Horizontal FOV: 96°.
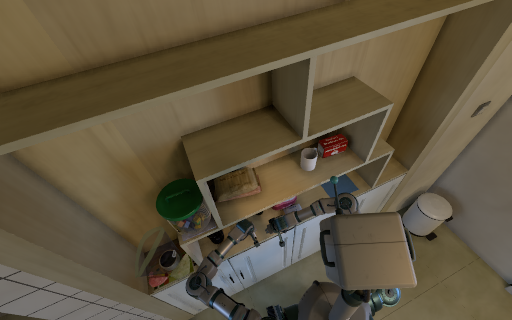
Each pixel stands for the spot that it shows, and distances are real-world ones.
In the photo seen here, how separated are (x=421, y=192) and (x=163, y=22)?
2.469 m

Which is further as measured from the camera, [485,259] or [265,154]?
[485,259]

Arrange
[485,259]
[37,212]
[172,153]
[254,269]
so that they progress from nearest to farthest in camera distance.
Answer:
1. [37,212]
2. [172,153]
3. [254,269]
4. [485,259]

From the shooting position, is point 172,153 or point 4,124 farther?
point 172,153

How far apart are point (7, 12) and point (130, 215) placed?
0.832 m

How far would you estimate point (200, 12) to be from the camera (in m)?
0.641

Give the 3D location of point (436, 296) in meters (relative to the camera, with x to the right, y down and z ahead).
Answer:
(1.412, 1.068, 1.805)

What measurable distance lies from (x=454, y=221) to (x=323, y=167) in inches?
68.26

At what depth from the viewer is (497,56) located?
1.000 m

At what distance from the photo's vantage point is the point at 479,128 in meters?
1.578

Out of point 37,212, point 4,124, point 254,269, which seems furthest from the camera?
point 254,269

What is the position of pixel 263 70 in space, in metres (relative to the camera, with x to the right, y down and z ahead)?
(0.019, -0.222, 0.571)

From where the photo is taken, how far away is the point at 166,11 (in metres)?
0.608

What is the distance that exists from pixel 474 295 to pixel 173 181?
94.41 inches

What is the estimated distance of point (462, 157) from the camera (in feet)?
5.871

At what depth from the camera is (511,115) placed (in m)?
1.428

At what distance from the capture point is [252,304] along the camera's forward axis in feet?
6.150

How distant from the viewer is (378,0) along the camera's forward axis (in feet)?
2.537

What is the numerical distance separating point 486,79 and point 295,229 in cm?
123.8

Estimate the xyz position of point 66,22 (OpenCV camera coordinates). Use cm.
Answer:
(-44.6, -32.3, 54.3)

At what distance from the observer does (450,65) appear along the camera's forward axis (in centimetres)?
110.8

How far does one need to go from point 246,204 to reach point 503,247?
2.087 meters

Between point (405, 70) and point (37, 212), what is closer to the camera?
point (37, 212)
